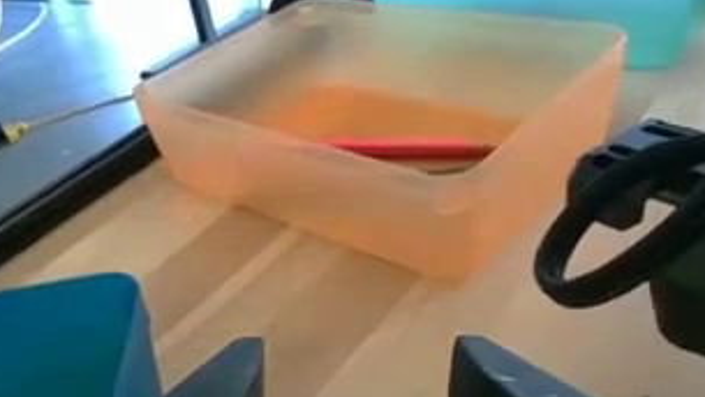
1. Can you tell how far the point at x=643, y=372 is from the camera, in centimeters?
The point at x=643, y=372 sits about 32.0 cm away.
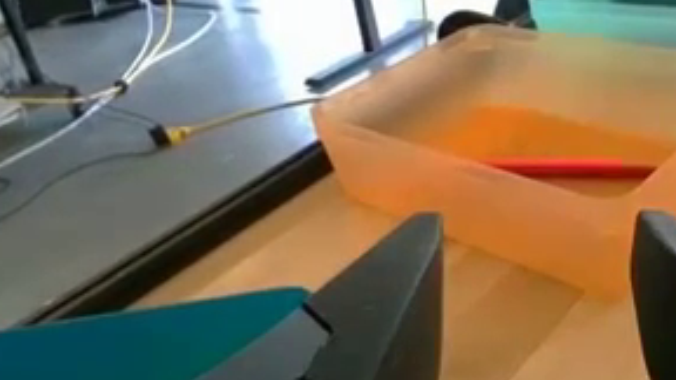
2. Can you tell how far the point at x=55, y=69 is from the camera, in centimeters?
The point at x=55, y=69 sits about 427.0 cm away.
